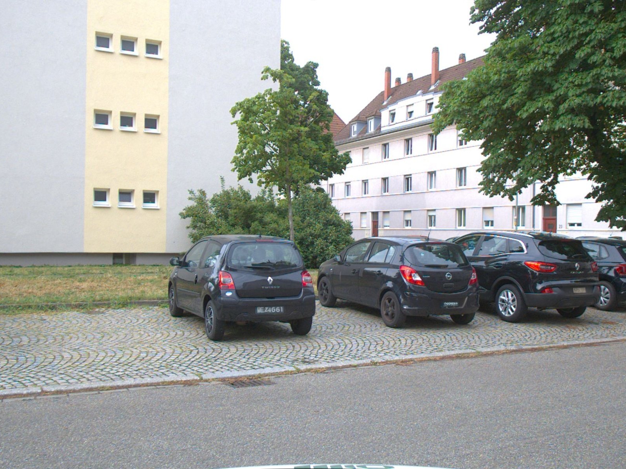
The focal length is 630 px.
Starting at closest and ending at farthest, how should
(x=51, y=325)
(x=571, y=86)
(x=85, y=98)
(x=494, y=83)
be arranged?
(x=51, y=325) → (x=571, y=86) → (x=494, y=83) → (x=85, y=98)

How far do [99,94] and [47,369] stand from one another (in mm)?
17820

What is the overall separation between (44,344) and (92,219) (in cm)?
1531

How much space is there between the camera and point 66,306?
38.1 feet

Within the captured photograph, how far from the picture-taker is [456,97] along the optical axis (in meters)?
18.9

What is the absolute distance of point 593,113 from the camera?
1788 cm

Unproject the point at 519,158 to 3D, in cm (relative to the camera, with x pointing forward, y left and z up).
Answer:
(2059, -672, 236)

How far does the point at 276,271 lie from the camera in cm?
930

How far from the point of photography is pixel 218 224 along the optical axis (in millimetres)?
22778

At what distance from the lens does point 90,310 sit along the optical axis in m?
11.7

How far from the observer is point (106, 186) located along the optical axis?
925 inches

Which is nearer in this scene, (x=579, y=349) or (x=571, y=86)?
(x=579, y=349)

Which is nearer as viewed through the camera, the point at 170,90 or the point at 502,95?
the point at 502,95

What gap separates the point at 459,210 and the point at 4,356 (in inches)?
1752

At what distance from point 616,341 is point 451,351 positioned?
127 inches

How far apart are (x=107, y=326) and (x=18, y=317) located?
1.78 meters

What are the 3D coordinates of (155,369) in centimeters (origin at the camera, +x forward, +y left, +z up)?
(761, 189, -155)

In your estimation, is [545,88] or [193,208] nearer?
[545,88]

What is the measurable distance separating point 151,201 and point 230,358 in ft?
56.8

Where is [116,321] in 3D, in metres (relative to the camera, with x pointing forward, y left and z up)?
(10.78, 3.35, -1.42)

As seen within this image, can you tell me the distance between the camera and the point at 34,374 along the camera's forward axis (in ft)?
23.4

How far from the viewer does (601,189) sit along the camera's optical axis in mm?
18397

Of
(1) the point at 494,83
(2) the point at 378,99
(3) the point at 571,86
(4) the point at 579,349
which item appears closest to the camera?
(4) the point at 579,349
